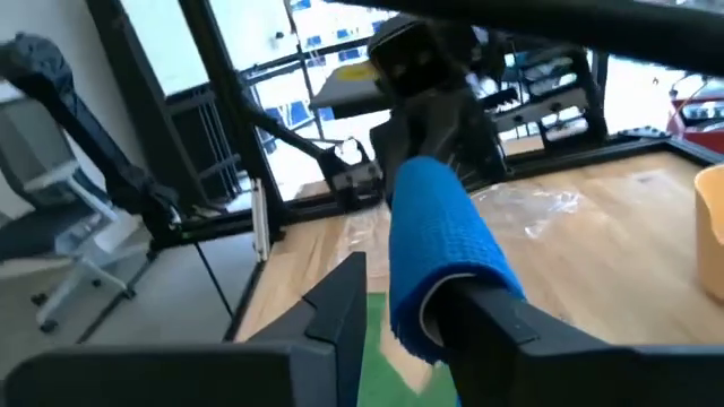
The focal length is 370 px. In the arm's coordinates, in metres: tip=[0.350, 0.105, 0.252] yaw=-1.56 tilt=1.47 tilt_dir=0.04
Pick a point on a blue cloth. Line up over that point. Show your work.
Blue cloth: pixel (444, 244)
Where the gripper would land: (404, 267)
Offset right in the picture ≈ 0.012 m
Offset up in the picture ≈ -0.013 m (as if seen from straight overhead; perspective puts the point's pixel above the landing spot)
Picture right, in the arm's axes = (cos(yaw), sin(yaw)) = (cos(-1.56), sin(-1.56)) = (0.011, -1.000)
Picture up, in the arm's axes = (-sin(yaw), cos(yaw)) = (1.000, 0.011)
Move = offset right · picture right + offset up · picture up = 0.012 · (0.011, -1.000) + (-0.013) · (1.000, 0.011) = (-0.013, -0.012) m
Goal = tip + move = (0.350, 0.105) + (-0.013, -0.012) = (0.337, 0.093) m
Distance to move = √((-0.013)² + (-0.012)²) = 0.018 m
Lined up to begin with (within 0.02 m)? 0.018 < 0.02, so yes
